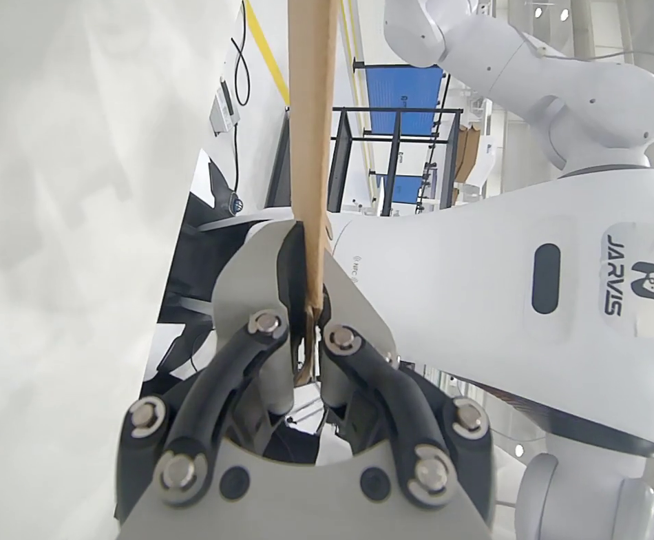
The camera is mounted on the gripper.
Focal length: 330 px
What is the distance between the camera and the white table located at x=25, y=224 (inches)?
8.2in

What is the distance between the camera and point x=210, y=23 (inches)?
14.9in

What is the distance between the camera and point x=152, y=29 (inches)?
11.5in

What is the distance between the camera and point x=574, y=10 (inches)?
160.2in

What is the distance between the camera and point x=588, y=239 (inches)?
12.2in

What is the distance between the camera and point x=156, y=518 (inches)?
2.1in

